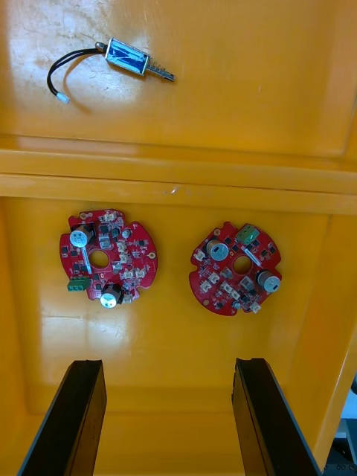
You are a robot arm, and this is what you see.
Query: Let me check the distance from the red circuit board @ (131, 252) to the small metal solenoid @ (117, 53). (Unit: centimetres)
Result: Just about 15.7 cm.
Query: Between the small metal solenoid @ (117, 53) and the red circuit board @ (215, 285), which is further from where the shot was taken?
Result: The red circuit board is the farther one.
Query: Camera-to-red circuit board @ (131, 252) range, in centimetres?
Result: About 26.1 cm.
